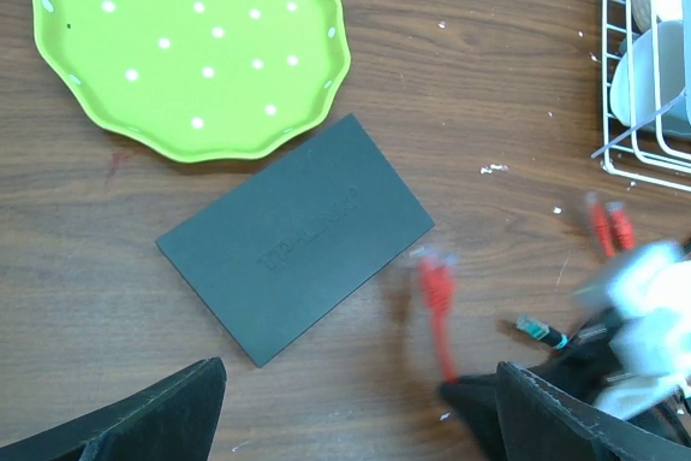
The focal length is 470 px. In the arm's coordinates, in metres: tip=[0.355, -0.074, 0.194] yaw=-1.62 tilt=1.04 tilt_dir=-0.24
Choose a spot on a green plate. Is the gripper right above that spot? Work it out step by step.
Green plate: pixel (209, 78)
Spot straight below the gripper: (287, 370)
Error right in the image: about -0.062 m
Error up in the image: about 0.195 m
Image right, in the arm's axes = (cos(yaw), sin(yaw)) = (cos(-1.62), sin(-1.62)) = (-0.049, -0.999)
Image up, in the arm's axes = (-sin(yaw), cos(yaw)) = (0.999, -0.049)
Move = error right * image right + error up * image up = -0.062 * (-0.049, -0.999) + 0.195 * (0.999, -0.049) = (0.198, 0.052) m
Goal = tip + move = (0.355, -0.074) + (0.198, 0.052) = (0.553, -0.022) m
Length of the move = sqrt(0.198^2 + 0.052^2) = 0.205 m
Lined up (within 0.02 m)? 0.205 >= 0.02, so no
